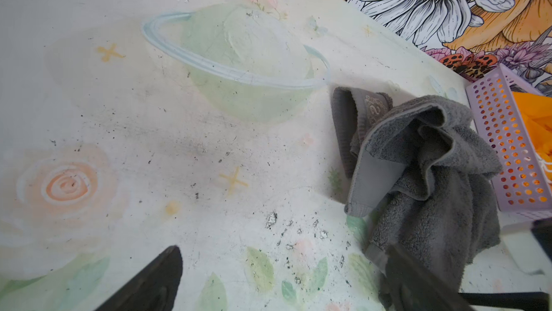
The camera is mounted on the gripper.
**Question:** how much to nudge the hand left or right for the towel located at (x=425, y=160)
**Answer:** 18.2cm to the right

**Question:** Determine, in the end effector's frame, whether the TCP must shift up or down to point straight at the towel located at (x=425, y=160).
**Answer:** down

